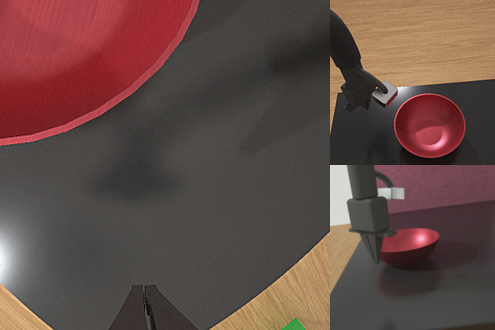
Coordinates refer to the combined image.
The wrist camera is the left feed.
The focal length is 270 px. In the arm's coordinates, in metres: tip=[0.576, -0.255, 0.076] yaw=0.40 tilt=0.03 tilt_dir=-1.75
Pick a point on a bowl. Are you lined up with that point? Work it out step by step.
Bowl: at (31, 34)
Where the gripper would land: (136, 231)
Offset right in the image ≈ -0.070 m
Offset up in the image ≈ 0.137 m
Image right, in the arm's axes = (cos(yaw), sin(yaw)) = (cos(0.40), sin(0.40)) = (0.921, 0.389)
Image up, in the arm's axes = (-sin(yaw), cos(yaw)) = (-0.389, 0.921)
Move = offset right × image right + offset up × image up = -0.070 × (0.921, 0.389) + 0.137 × (-0.389, 0.921) = (-0.118, 0.099) m
Target = tip + move = (0.576, -0.255) + (-0.118, 0.099) = (0.458, -0.156) m
Length of the move = √((-0.118)² + 0.099²) = 0.154 m
Lined up (within 0.02 m)? 0.154 ≥ 0.02, so no
